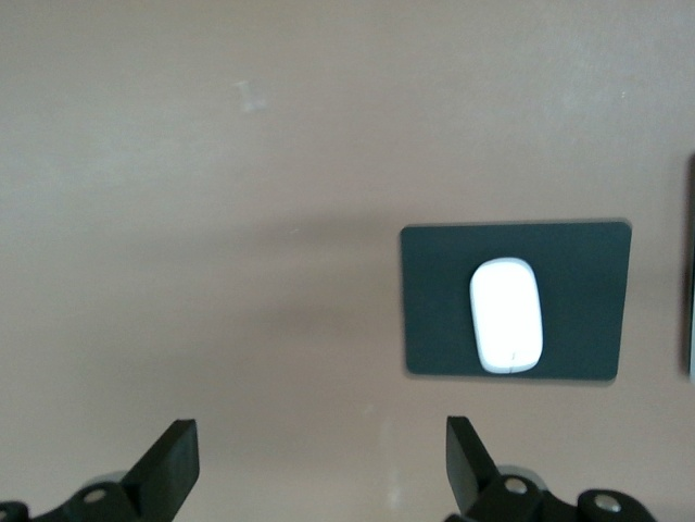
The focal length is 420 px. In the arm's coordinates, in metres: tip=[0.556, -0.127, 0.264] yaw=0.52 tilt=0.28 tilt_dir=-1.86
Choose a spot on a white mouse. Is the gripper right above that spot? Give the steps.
White mouse: pixel (505, 303)
Where the gripper would land: (395, 254)
Offset right in the picture ~ 0.104 m
Offset up in the picture ~ -0.038 m
Picture right, in the arm's axes = (cos(yaw), sin(yaw)) = (cos(0.52), sin(0.52)) = (0.868, 0.497)
Picture up, in the arm's axes = (-sin(yaw), cos(yaw)) = (-0.497, 0.868)
Move = offset right * picture right + offset up * picture up = 0.104 * (0.868, 0.497) + (-0.038) * (-0.497, 0.868) = (0.109, 0.019) m
Goal = tip + move = (0.556, -0.127) + (0.109, 0.019) = (0.665, -0.108) m
Length of the move = sqrt(0.109**2 + 0.019**2) = 0.111 m
Lined up (within 0.02 m)? 0.111 >= 0.02, so no
